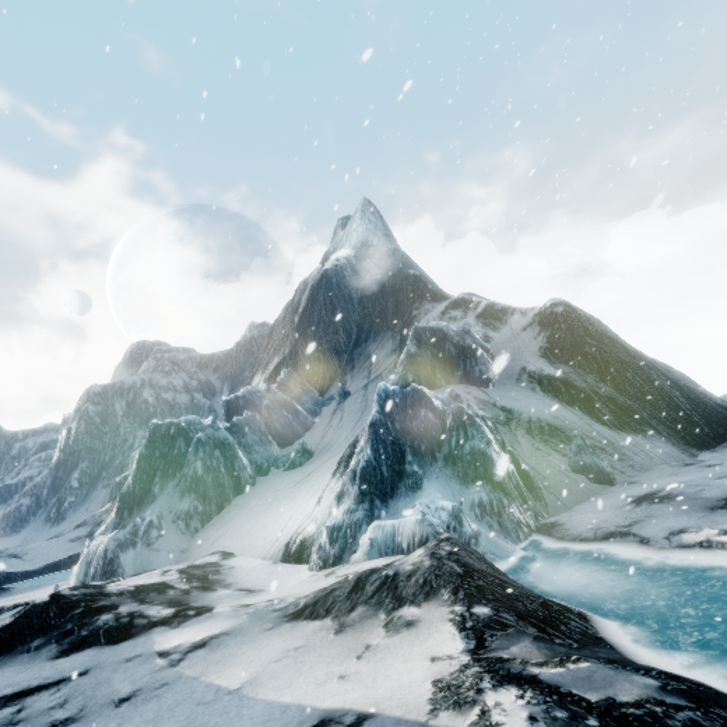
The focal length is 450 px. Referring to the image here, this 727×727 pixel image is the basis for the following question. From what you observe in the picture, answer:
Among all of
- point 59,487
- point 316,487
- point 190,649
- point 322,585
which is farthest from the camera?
point 59,487

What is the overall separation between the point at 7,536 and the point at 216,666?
6608 cm

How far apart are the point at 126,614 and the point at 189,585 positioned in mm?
2915

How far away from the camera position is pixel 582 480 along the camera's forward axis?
54.9 ft

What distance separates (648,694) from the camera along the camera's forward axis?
153 inches

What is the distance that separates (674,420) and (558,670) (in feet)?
70.3

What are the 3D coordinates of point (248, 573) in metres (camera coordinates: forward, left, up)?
(14.10, 3.76, -6.85)

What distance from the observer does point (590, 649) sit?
5.50 metres

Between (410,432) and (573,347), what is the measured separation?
13433mm

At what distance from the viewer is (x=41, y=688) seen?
7.13 meters

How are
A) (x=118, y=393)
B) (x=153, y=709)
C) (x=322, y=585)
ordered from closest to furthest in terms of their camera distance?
(x=153, y=709) < (x=322, y=585) < (x=118, y=393)

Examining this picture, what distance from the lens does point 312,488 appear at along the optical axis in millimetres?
19634

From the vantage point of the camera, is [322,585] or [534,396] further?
[534,396]

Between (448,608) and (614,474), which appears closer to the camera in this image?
(448,608)

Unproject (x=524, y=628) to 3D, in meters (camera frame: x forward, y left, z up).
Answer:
(5.68, -2.13, -3.50)

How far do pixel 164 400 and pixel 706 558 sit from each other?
70403 mm

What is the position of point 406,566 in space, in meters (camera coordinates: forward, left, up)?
(7.95, -0.77, -3.73)

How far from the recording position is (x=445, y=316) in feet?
114

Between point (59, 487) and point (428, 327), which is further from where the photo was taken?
point (59, 487)

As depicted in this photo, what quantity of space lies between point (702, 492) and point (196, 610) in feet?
43.4

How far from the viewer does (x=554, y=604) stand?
6.76 meters

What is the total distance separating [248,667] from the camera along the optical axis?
664 cm

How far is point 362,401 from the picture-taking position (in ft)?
102
